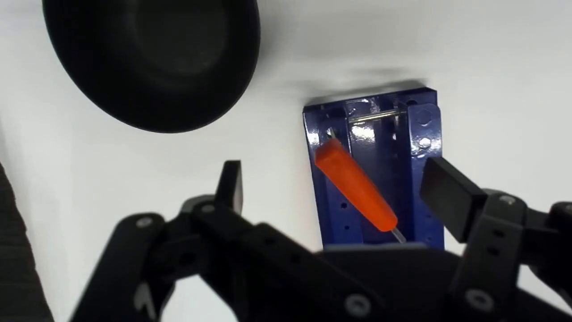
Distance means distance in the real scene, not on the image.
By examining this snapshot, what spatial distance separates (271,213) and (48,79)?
0.32 meters

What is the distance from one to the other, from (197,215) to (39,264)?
53.3 centimetres

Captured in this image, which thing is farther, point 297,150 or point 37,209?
point 37,209

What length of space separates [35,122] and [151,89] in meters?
0.18

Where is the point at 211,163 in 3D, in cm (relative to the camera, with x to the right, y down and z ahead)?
(-9.6, 0.1, 41.3)

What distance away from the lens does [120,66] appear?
36.3 centimetres

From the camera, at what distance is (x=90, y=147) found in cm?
42.8

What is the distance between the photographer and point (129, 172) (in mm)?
431

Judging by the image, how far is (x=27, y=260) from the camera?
47.8cm

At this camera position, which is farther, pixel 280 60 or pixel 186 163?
pixel 186 163

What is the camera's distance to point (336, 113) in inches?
13.02

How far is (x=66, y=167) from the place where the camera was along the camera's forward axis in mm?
441

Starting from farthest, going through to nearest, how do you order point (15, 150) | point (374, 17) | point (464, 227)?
point (15, 150)
point (374, 17)
point (464, 227)

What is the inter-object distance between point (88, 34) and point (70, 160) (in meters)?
0.18

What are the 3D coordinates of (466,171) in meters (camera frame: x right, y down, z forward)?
(0.204, 0.010, 0.374)

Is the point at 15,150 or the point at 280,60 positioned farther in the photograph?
the point at 15,150

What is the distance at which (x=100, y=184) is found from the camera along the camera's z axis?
0.44 metres

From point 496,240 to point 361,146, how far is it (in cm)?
26.9

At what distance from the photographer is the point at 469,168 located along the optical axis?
0.37 m

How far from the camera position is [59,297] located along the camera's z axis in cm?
50.2

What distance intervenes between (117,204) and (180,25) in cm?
25.3

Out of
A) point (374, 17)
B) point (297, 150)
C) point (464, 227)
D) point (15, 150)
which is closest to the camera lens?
point (464, 227)

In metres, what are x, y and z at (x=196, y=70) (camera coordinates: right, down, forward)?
(-0.104, -0.105, 0.373)
